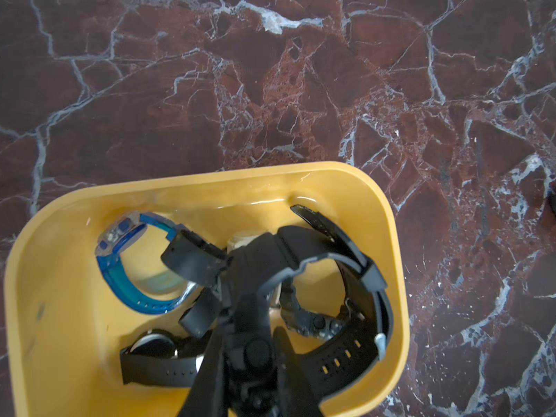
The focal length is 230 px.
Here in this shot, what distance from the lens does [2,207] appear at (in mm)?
164

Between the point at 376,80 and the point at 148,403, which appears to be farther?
the point at 376,80

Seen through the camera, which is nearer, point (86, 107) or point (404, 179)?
point (86, 107)

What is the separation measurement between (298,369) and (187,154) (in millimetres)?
183

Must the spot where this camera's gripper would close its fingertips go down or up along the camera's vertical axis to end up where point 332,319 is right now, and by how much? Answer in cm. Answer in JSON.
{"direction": "down", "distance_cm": 3.1}

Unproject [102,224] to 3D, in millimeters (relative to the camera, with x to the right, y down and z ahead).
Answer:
(-132, 11, 164)

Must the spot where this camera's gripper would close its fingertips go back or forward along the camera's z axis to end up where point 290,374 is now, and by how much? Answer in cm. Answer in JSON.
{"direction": "back", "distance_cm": 2.5}

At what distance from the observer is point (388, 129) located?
10.30 inches

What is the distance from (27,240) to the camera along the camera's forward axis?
11.7cm

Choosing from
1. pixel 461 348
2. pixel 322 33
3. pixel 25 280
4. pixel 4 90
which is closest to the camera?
pixel 25 280

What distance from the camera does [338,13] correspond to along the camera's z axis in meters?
0.25

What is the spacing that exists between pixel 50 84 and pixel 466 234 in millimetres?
429

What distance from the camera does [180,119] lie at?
20.4cm

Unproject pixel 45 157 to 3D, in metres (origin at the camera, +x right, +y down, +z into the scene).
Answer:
(-0.191, -0.039, 0.173)

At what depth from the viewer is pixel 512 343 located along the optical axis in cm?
29.2

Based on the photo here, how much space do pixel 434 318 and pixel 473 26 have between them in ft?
1.05

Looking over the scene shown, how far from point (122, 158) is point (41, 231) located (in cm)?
8.5

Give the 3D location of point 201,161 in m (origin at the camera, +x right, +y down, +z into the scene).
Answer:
(-0.071, -0.041, 0.207)

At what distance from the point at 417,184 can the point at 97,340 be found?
0.33 meters

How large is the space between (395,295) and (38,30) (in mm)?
348

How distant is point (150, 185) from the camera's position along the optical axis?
0.444ft

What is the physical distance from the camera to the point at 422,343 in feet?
0.86

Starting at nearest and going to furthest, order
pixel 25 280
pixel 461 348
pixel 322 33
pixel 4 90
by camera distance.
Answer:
pixel 25 280 < pixel 4 90 < pixel 322 33 < pixel 461 348

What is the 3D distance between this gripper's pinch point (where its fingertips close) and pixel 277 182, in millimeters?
111

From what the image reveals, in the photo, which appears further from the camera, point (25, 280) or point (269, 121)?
point (269, 121)

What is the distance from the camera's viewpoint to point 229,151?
0.21m

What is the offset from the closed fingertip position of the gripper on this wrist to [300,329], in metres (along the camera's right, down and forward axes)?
(0.025, 0.038, 0.089)
